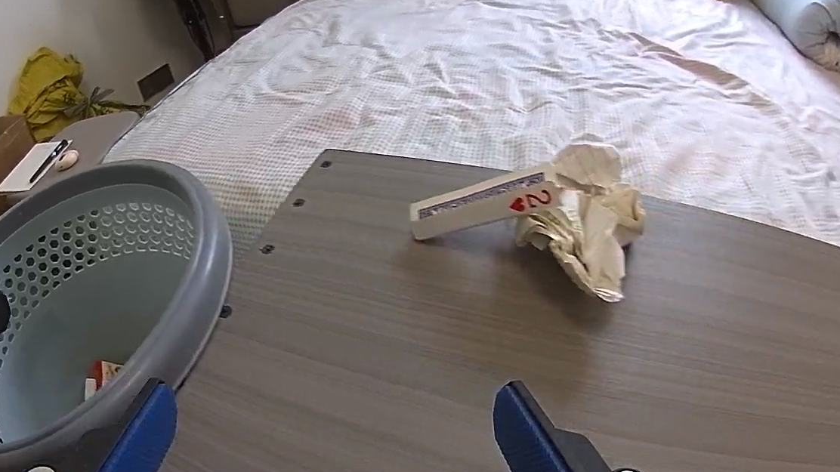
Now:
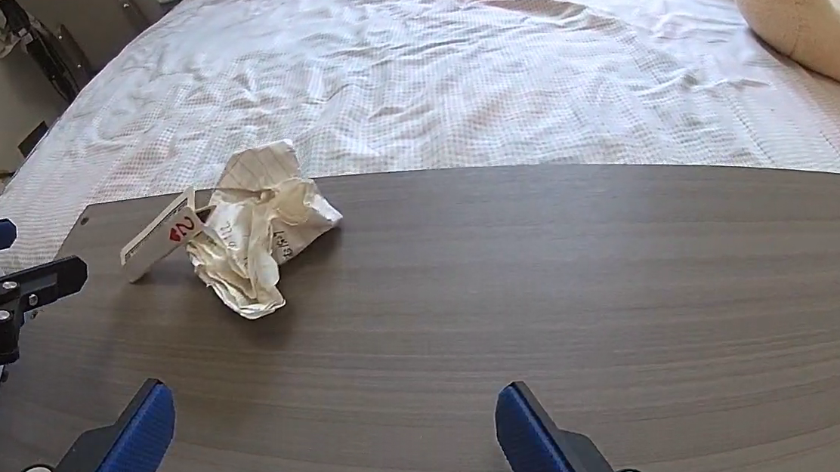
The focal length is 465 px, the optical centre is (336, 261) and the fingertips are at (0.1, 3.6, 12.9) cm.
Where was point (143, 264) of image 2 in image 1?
[450, 225]
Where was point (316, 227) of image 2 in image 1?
[635, 232]
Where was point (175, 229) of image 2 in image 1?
[522, 199]
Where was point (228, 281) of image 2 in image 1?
[578, 262]
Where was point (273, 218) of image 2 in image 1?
[614, 215]
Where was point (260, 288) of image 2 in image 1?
[604, 275]
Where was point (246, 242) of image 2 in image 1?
[585, 229]
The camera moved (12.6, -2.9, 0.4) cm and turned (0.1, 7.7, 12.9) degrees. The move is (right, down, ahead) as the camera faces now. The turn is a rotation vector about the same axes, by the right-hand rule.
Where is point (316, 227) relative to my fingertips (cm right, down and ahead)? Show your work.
In image 1: (635, 232)
Lens distortion: too large to triangulate
Depth by eye ≈ 21.7 cm
Right of the camera = (x - centre x) × depth / focal length = (316 - 336) × 21.7 / 465 = -0.9 cm
Down from the camera = (y - centre y) × depth / focal length = (227 - 261) × 21.7 / 465 = -1.6 cm
From the fingertips = (right, down, depth) - fingertips = (-0.9, -1.6, 21.7) - (0.1, 3.6, 12.9) = (-1.0, -5.2, 8.8) cm
Between the fingers? no
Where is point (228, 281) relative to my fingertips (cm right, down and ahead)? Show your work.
In image 1: (578, 262)
Lens distortion: too large to triangulate
Depth by eye ≈ 19.6 cm
Right of the camera = (x - centre x) × depth / focal length = (228 - 336) × 19.6 / 465 = -4.6 cm
Down from the camera = (y - centre y) × depth / focal length = (281 - 261) × 19.6 / 465 = 0.8 cm
From the fingertips = (right, down, depth) - fingertips = (-4.6, 0.8, 19.6) - (0.1, 3.6, 12.9) = (-4.7, -2.8, 6.7) cm
Between the fingers? no
